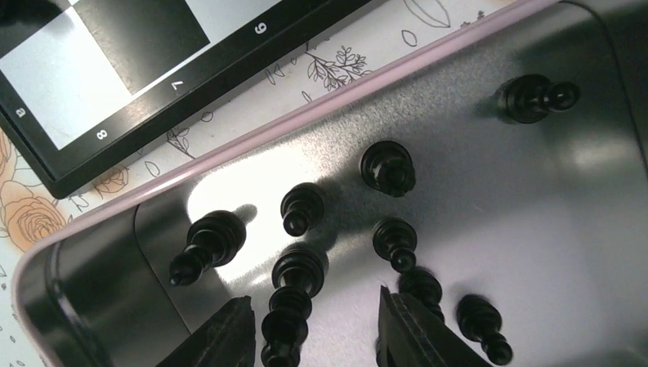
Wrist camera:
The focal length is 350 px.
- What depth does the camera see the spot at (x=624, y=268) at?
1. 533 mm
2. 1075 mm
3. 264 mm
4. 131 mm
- 4
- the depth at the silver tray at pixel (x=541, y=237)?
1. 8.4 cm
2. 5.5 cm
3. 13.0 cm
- 3
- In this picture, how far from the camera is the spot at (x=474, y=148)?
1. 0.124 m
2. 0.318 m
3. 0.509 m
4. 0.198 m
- 1
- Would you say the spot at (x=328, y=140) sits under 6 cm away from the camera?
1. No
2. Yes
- 1
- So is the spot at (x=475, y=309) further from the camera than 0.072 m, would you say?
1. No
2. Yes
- 2
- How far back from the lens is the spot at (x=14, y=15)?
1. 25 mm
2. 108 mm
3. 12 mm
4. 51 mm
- 2
